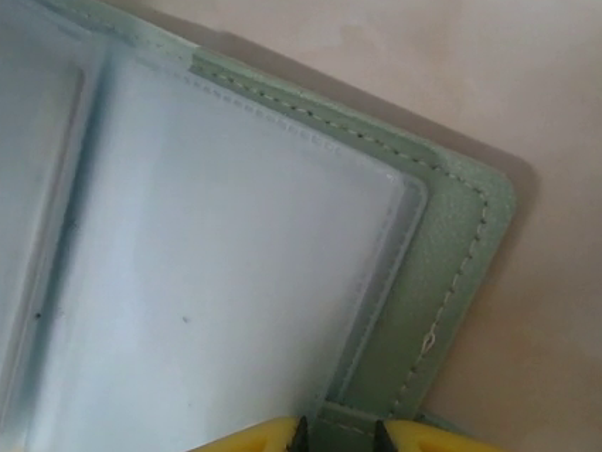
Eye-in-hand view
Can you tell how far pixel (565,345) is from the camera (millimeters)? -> 80 millimeters
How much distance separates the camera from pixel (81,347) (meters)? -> 0.117 meters
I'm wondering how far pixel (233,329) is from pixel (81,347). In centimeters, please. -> 3.8 centimeters
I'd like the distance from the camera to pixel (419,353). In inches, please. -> 3.5 inches
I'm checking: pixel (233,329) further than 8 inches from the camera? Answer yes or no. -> No
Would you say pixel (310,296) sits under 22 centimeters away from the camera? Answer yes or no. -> Yes
